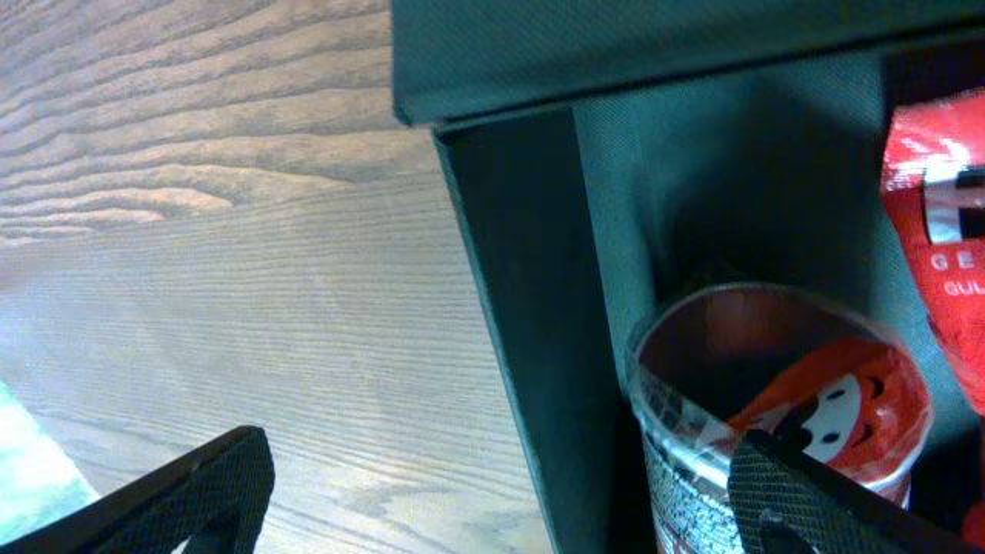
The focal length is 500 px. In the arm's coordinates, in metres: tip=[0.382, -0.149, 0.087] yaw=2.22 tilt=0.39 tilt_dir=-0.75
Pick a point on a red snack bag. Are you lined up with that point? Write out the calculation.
Red snack bag: pixel (931, 190)
Where the gripper would land: (535, 369)
Gap right in the image ≈ 0.077 m
Gap up in the image ≈ 0.038 m
Image right, in the arm's axes = (cos(yaw), sin(yaw)) = (cos(2.22), sin(2.22)) = (-0.605, 0.797)
Image up, in the arm's axes = (-sin(yaw), cos(yaw)) = (-0.797, -0.605)
Move = gap right * image right + gap up * image up = 0.077 * (-0.605, 0.797) + 0.038 * (-0.797, -0.605) = (-0.077, 0.038) m
Goal = tip + move = (0.382, -0.149) + (-0.077, 0.038) = (0.305, -0.111) m
Distance to move = sqrt((-0.077)^2 + 0.038^2) = 0.086 m
Lined up (within 0.02 m)? 0.086 >= 0.02, so no
